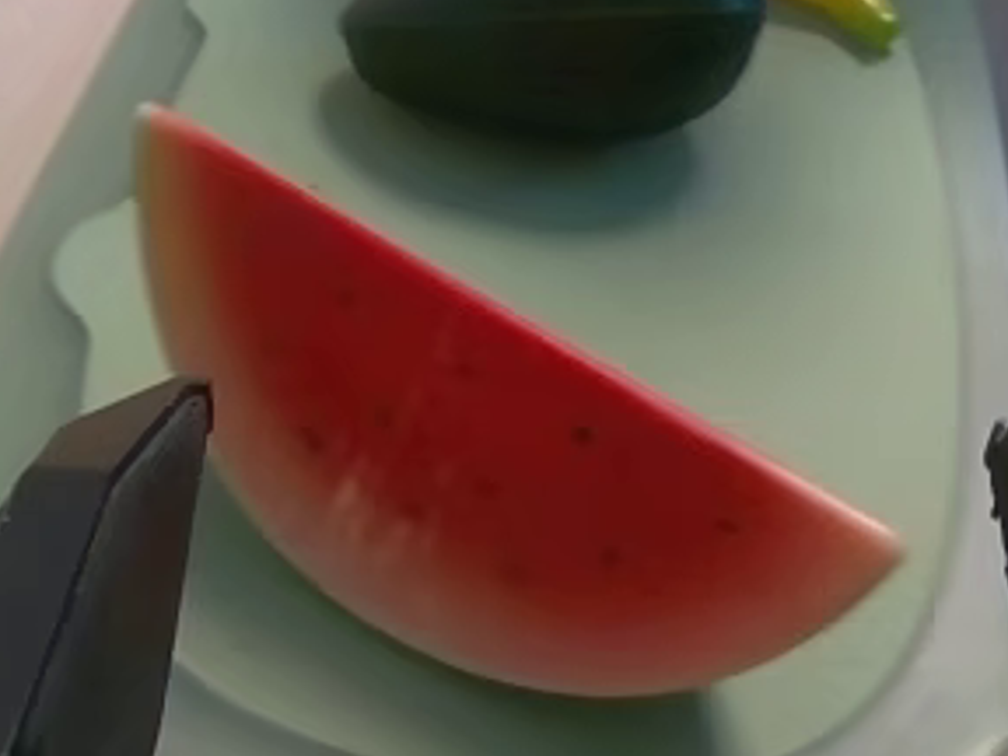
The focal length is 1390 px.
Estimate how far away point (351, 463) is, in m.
0.198
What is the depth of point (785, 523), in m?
0.168
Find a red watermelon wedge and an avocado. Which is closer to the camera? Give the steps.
Red watermelon wedge: at (467, 477), depth ≈ 18.8 cm
Avocado: at (600, 12), depth ≈ 26.5 cm
Comparison: 18.8 < 26.5
Closer: red watermelon wedge
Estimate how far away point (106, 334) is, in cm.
25.0
